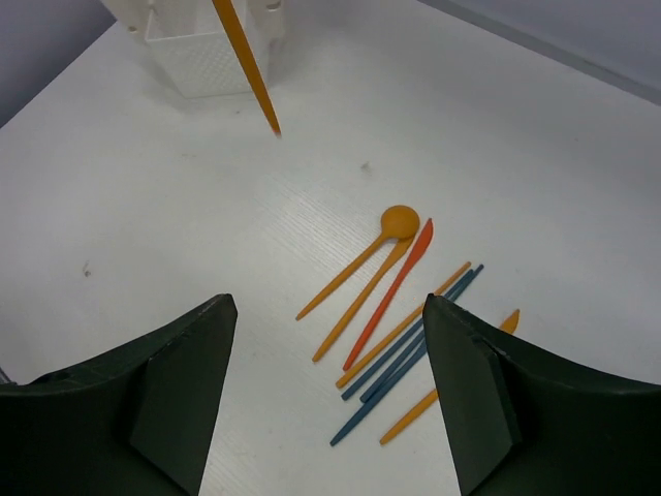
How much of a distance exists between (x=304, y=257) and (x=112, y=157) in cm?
30.4

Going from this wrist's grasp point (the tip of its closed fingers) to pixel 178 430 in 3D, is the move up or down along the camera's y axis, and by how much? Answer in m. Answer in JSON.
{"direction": "down", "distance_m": 0.023}

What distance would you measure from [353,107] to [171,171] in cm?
24.5

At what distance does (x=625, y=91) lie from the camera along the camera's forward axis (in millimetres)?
474

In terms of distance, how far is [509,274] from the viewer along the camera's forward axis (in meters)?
0.419

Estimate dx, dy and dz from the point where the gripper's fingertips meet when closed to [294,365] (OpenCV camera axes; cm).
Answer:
(-3.3, 10.1, 26.7)

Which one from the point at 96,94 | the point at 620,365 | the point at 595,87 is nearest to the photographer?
the point at 620,365

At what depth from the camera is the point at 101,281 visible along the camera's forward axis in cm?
47.6

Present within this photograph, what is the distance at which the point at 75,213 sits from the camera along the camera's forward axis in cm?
51.4

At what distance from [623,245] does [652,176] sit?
3.58 inches

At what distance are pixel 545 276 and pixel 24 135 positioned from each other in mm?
699

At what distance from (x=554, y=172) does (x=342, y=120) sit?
25.4 cm

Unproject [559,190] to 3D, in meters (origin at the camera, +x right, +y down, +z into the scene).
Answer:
(0.255, -0.061, 0.443)

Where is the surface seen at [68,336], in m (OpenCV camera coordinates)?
(-0.294, 0.102, 0.458)

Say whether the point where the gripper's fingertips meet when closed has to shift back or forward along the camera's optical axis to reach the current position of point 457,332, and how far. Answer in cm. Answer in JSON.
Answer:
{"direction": "back", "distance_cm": 4.1}

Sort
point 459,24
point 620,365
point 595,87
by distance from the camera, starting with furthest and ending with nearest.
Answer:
point 459,24 → point 595,87 → point 620,365

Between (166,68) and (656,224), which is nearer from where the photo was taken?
(656,224)

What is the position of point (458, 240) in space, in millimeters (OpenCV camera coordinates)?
(142, -7, 439)

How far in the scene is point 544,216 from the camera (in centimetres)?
43.5

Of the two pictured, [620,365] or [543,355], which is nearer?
[543,355]

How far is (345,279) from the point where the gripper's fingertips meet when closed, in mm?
291

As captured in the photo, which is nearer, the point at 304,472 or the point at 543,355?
the point at 543,355

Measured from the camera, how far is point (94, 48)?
616mm

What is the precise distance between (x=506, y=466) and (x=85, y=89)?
0.695 m

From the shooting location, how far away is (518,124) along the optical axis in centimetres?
47.7

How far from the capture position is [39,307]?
475mm

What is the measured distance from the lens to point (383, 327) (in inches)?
16.44
